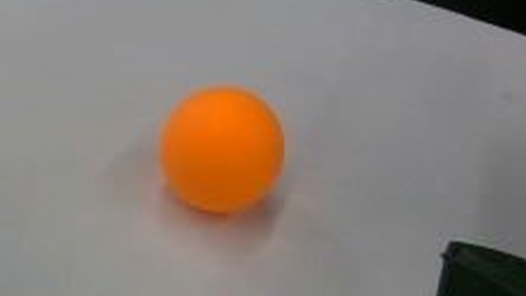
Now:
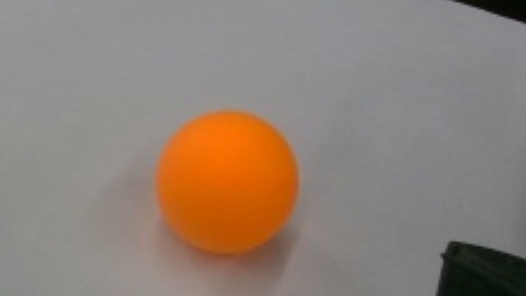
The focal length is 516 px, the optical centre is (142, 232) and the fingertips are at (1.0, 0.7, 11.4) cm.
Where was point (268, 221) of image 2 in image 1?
[258, 184]
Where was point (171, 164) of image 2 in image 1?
[173, 134]
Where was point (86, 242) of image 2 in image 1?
[96, 208]
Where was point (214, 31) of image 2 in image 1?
[211, 28]
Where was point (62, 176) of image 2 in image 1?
[73, 152]
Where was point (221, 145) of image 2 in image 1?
[217, 115]
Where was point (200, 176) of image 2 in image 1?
[199, 142]
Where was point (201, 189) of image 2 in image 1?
[200, 153]
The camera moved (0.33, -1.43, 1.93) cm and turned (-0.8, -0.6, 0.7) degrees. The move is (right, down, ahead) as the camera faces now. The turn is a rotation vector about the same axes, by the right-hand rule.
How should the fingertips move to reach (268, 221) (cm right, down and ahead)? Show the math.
Same point in image 1: (258, 184)
Lens distortion: small
Without the rotation = (258, 184) rotated by (0.8, 0.6, -0.7) degrees = (263, 175)
Disparity in y = 175 - 221 = -46 px
Pixels from centre = 175 - 232 = -57 px
Depth = (focal length * move down - pixels from centre * move ahead) / disparity = (516 * (-1.43) - (-57) * 1.93) / (-46) = (-737.88 - (-110.01)) / (-46) = -627.87 / (-46) = 13.6 cm
Right of the camera = (x - centre x) * depth / focal length = (268 - 142) * 13.6 / 516 = 3.3 cm
Down from the camera = (y - centre y) * depth / focal length = (221 - 232) * 13.6 / 516 = -0.3 cm
From the fingertips = (right, down, depth) - fingertips = (3.3, -0.3, 13.6) - (1.0, 0.7, 11.4) = (2.3, -1.0, 2.2) cm
Is that point where the fingertips would close? no
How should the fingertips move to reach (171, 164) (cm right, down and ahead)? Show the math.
Same point in image 1: (173, 134)
Lens distortion: small
Without the rotation = (173, 134) rotated by (0.8, 0.6, -0.7) degrees = (177, 126)
Disparity in y = 126 - 164 = -38 px
Pixels from centre = 126 - 232 = -106 px
Depth = (focal length * move down - pixels from centre * move ahead) / disparity = (516 * (-1.43) - (-106) * 1.93) / (-38) = (-737.88 - (-204.58)) / (-38) = -533.3 / (-38) = 14.0 cm
Right of the camera = (x - centre x) * depth / focal length = (171 - 142) * 14.0 / 516 = 0.8 cm
Down from the camera = (y - centre y) * depth / focal length = (164 - 232) * 14.0 / 516 = -1.8 cm
From the fingertips = (right, down, depth) - fingertips = (0.8, -1.8, 14.0) - (1.0, 0.7, 11.4) = (-0.2, -2.5, 2.6) cm
Is that point where the fingertips would close? no
